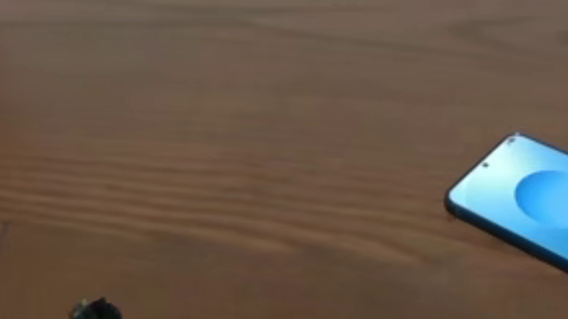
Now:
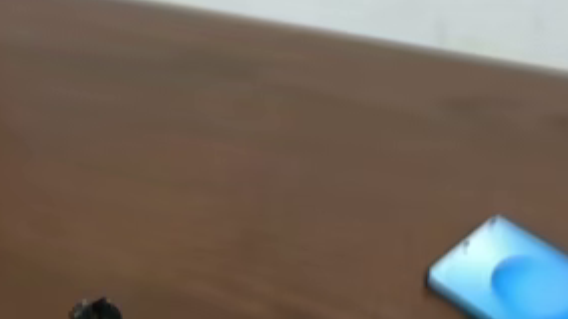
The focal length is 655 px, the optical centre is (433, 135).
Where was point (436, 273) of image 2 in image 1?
[456, 196]
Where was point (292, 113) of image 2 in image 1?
[293, 57]
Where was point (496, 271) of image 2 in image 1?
[520, 188]
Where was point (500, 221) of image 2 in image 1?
[519, 139]
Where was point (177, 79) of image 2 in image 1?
[173, 37]
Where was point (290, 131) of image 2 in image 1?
[292, 75]
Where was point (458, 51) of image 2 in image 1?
out of view
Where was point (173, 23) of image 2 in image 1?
out of view
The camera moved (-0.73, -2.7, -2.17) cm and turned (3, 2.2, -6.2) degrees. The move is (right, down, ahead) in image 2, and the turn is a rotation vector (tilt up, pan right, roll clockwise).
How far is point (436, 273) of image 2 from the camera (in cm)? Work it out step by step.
In image 1: (456, 196)
Lens distortion: small
Without the rotation = (456, 196) rotated by (-3, -2.2, 6.2) degrees = (422, 231)
Parallax in y = 231 − 273 = -42 px
Pixels from centre = 231 − 135 = 96 px
Depth = (focal length × move down − pixels from centre × move ahead) / parallax = (655 × (-2.7) − 96 × (-2.17)) / (-42) = (-1768.5 − (-208.32)) / (-42) = -1560.18 / (-42) = 37.1 cm
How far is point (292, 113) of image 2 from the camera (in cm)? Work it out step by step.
In image 1: (293, 57)
Lens distortion: small
Without the rotation = (293, 57) rotated by (-3, -2.2, 6.2) degrees = (275, 75)
Parallax in y = 75 − 113 = -38 px
Pixels from centre = 75 − 135 = -60 px
Depth = (focal length × move down − pixels from centre × move ahead) / parallax = (655 × (-2.7) − (-60) × (-2.17)) / (-38) = (-1768.5 − 130.2) / (-38) = -1898.7 / (-38) = 50.0 cm
